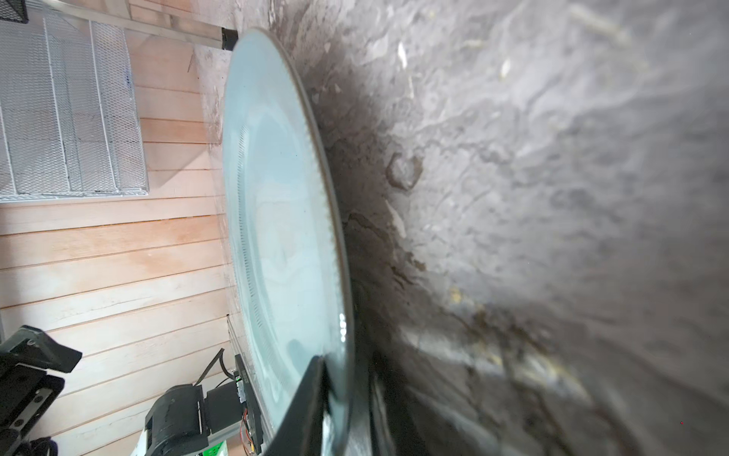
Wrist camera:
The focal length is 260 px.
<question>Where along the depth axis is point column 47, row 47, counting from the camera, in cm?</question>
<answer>Looks like 49 centimeters.</answer>
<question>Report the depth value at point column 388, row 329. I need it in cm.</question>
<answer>It's about 9 centimeters away.</answer>
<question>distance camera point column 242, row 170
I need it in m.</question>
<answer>About 0.19 meters.</answer>
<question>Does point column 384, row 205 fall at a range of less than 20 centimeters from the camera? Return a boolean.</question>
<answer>True</answer>
